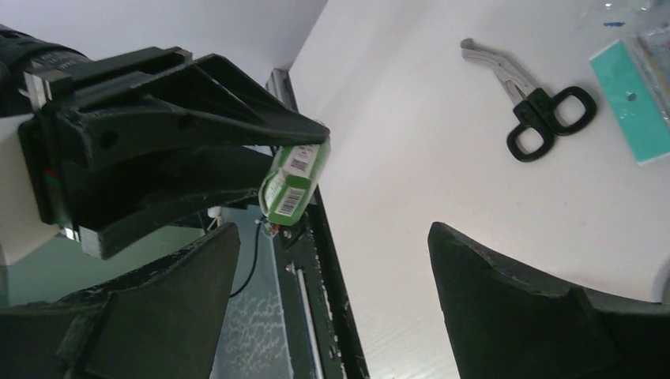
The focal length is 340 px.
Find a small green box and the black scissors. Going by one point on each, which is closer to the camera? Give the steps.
Small green box: at (289, 183), depth: about 16.3 cm
Black scissors: at (536, 106), depth: about 25.6 cm
Compare the depths: 16.3 < 25.6
Closer to the camera: small green box
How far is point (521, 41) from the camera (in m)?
0.279
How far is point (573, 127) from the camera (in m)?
0.232
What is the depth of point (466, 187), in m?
0.300
